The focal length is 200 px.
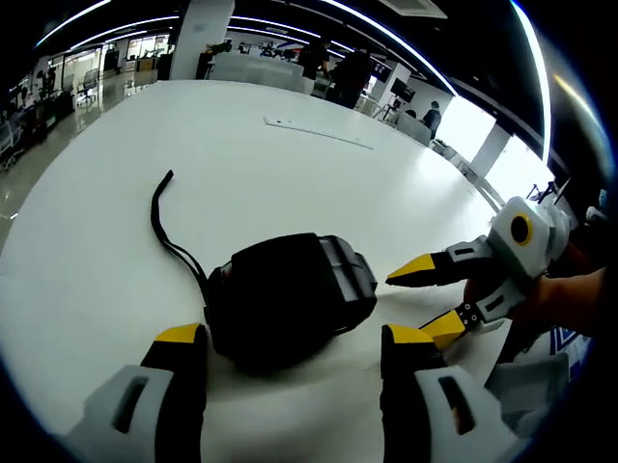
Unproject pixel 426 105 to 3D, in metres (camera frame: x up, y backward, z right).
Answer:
(3.895, -4.260, 3.691)

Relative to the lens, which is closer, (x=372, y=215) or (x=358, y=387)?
(x=358, y=387)

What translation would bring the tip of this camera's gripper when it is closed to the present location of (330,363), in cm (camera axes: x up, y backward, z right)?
(-3.5, -1.3, 1.8)

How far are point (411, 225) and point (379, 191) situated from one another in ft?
0.271

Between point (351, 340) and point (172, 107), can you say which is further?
point (172, 107)

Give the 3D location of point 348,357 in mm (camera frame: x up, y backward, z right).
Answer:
(-94, -135, 36)

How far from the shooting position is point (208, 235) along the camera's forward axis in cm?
16.5

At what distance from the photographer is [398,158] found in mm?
551

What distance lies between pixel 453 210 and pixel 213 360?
62.7 centimetres

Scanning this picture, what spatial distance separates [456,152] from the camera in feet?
12.390

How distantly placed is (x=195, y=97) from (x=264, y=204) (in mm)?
489

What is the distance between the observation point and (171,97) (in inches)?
15.34

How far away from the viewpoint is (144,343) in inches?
3.58

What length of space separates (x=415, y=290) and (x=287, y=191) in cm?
19.4

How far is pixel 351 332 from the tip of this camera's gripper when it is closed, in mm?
54

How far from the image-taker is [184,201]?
0.592 ft

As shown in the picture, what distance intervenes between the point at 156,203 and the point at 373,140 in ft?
2.072

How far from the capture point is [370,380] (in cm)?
12.4

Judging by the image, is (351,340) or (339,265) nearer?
(339,265)

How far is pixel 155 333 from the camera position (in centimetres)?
10.0

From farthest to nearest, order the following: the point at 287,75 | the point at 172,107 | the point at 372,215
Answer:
the point at 287,75
the point at 172,107
the point at 372,215

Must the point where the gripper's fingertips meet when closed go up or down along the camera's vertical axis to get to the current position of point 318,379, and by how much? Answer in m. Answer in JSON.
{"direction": "down", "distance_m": 0.043}

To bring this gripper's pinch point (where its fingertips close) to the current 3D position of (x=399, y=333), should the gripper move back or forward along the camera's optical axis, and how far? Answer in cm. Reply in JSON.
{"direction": "back", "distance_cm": 3.4}

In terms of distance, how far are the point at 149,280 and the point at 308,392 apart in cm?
14.2

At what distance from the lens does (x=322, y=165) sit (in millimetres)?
319

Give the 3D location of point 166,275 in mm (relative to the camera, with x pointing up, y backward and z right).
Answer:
(-30, -129, -105)

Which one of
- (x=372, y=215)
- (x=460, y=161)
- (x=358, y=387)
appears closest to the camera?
(x=358, y=387)
